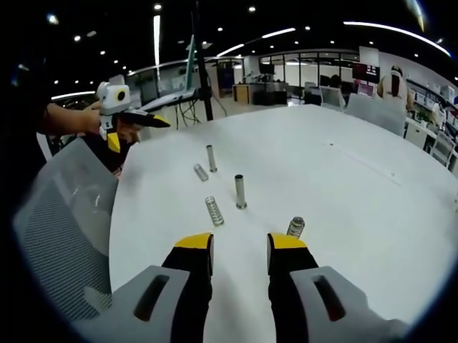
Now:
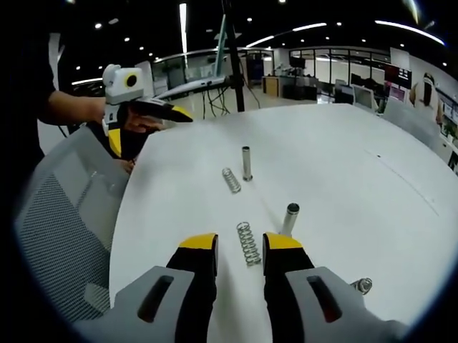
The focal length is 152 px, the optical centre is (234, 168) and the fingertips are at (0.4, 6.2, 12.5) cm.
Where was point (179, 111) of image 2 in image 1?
[160, 119]
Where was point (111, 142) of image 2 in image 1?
[111, 143]
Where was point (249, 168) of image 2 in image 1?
[213, 162]
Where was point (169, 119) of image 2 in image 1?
[151, 126]
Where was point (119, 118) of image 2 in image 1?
[114, 126]
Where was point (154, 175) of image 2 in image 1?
[141, 179]
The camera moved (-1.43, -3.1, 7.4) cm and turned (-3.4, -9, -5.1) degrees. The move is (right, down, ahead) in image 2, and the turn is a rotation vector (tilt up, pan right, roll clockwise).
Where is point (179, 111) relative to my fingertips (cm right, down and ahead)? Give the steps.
Same point in image 1: (160, 119)
Lens distortion: too large to triangulate
Estimated depth ≈ 26.3 cm
Right of the camera ≈ -10.5 cm
Down from the camera ≈ -11.0 cm
Offset = (right, down, depth) - fingertips = (-10.5, -11.0, 26.3) - (0.4, 6.2, 12.5) = (-10.9, -17.2, 13.8) cm
Is that point where the fingertips would close? no
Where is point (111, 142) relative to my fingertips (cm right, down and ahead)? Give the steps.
Same point in image 1: (111, 143)
Lens distortion: too large to triangulate
Estimated depth ≈ 15.5 cm
Right of the camera ≈ -16.8 cm
Down from the camera ≈ -3.6 cm
Offset = (right, down, depth) - fingertips = (-16.8, -3.6, 15.5) - (0.4, 6.2, 12.5) = (-17.2, -9.8, 3.0) cm
Is that point where the fingertips would close? no
